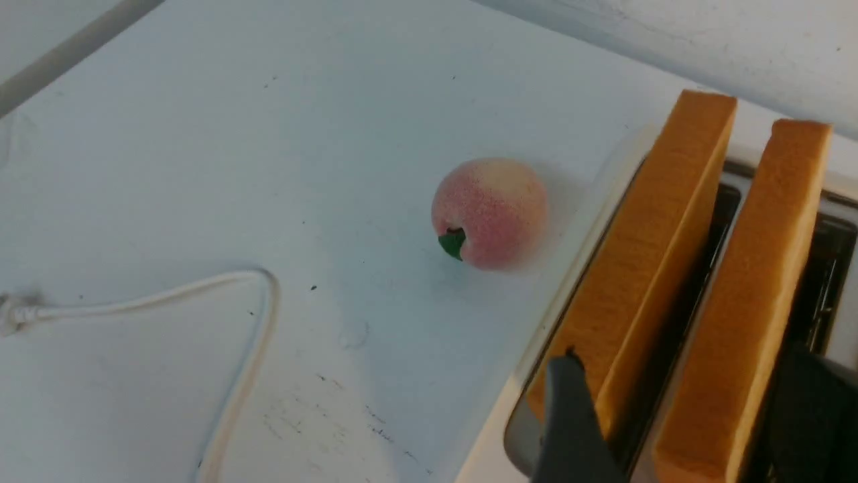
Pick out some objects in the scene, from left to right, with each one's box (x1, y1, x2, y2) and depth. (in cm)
1. white cord: [0, 270, 280, 483], 48.2 cm
2. pink peach: [432, 158, 548, 270], 39.3 cm
3. orange bread slice: [526, 91, 737, 438], 17.2 cm
4. orange bread slice: [654, 120, 831, 483], 15.1 cm

